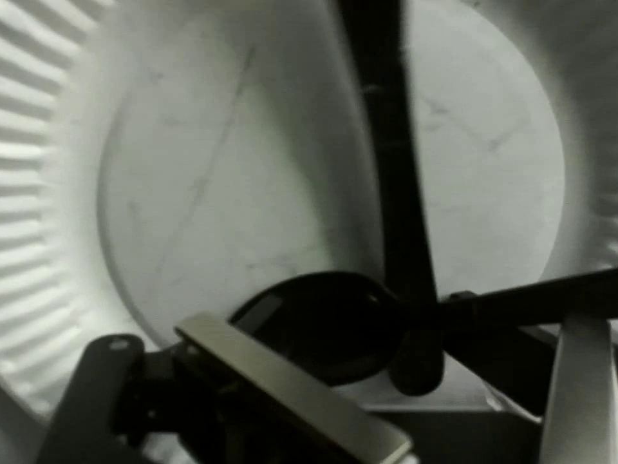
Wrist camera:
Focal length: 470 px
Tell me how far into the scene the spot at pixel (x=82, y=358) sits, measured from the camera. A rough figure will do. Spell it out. ten centimetres
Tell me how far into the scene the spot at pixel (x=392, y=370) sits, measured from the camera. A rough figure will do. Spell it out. seventeen centimetres
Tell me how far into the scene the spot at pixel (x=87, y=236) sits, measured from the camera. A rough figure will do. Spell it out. fourteen centimetres
